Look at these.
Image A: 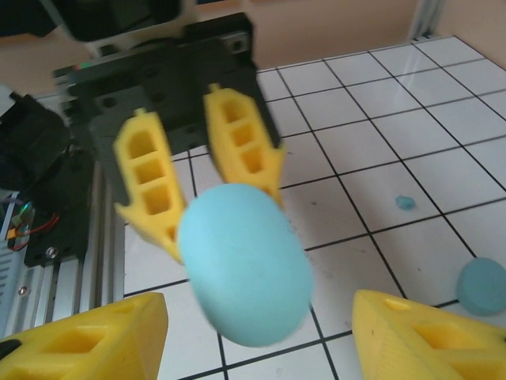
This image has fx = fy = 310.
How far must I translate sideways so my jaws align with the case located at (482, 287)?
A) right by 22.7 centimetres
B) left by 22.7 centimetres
A
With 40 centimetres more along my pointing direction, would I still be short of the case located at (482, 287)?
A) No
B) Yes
A
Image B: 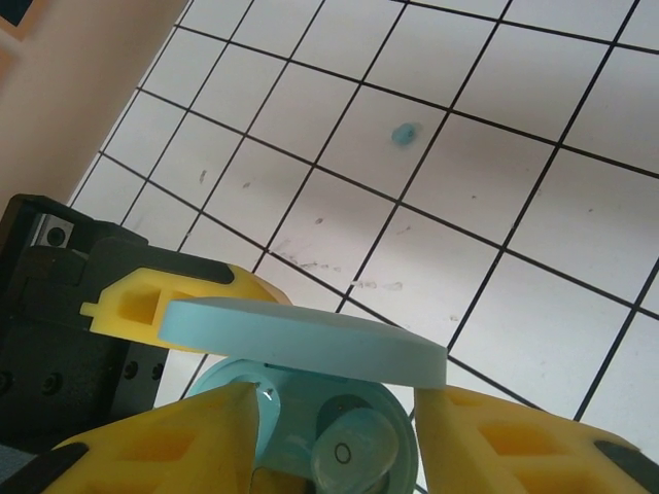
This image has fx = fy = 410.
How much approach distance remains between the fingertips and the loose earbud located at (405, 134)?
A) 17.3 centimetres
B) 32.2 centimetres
B
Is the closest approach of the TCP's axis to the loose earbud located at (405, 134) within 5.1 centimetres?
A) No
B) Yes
A
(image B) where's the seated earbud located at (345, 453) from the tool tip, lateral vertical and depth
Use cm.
Right by 0.2 centimetres / down by 0.7 centimetres / back by 0.9 centimetres
